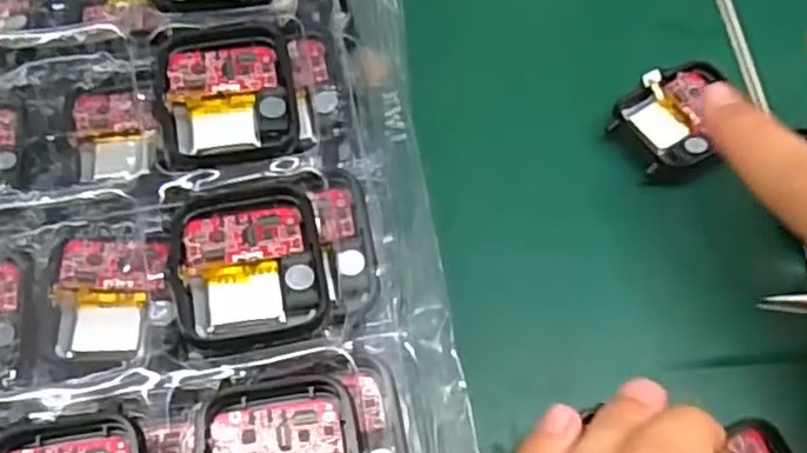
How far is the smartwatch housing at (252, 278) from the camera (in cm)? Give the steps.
Endpoints: (170, 267), (327, 267)
Physical size ~ 4.0 cm
Size in the image = 327 - 170 = 157 px
Focal length ~ 760 px
Depth = focal length * physical size / size in the image = 760 * 4.0 / 157 = 19.4 cm
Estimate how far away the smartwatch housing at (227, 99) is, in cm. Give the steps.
Endpoints: (157, 98), (296, 98)
Physical size ~ 3.9 cm
Size in the image = 296 - 157 = 139 px
Depth = focal length * physical size / size in the image = 760 * 3.9 / 139 = 21.3 cm
